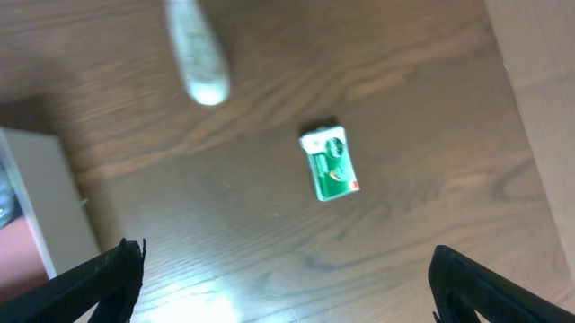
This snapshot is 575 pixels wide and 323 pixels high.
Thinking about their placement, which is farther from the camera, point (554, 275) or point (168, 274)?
point (554, 275)

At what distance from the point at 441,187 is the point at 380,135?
125 mm

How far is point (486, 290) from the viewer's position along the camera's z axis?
6.8 centimetres

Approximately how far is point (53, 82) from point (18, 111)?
0.050 meters

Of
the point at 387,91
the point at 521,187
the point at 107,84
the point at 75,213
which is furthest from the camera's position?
the point at 521,187

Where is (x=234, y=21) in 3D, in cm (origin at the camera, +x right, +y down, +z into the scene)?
(-6.6, -18.3, 38.2)

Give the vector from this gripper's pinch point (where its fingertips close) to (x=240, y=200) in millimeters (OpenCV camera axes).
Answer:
(-58, 18, 284)

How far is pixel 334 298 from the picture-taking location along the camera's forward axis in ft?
1.310

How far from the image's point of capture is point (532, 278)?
0.459 metres

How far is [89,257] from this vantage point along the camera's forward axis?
326 mm

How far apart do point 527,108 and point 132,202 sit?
60.2 cm

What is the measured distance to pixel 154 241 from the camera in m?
0.359

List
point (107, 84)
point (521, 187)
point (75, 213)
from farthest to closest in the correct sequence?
point (521, 187) > point (107, 84) > point (75, 213)

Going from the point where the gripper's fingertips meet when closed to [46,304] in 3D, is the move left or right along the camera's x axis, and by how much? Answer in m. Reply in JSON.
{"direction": "left", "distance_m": 0.050}

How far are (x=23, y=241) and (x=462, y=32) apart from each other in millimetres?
652

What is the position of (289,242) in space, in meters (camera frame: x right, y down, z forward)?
(0.007, 0.110, 0.390)

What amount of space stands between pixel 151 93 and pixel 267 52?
6.20 inches

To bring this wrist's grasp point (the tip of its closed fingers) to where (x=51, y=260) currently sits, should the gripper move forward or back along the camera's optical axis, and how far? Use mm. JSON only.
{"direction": "forward", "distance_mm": 169}

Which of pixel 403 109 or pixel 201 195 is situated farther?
pixel 403 109

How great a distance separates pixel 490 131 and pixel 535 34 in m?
0.182

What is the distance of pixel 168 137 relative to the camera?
0.364 meters

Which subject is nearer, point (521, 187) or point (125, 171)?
point (125, 171)

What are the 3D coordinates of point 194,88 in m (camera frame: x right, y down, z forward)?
(-0.086, -0.068, 0.277)

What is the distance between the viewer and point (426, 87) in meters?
0.431

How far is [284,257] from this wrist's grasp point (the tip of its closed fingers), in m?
0.308

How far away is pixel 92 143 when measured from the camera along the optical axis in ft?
1.143

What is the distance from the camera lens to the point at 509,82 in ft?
1.503
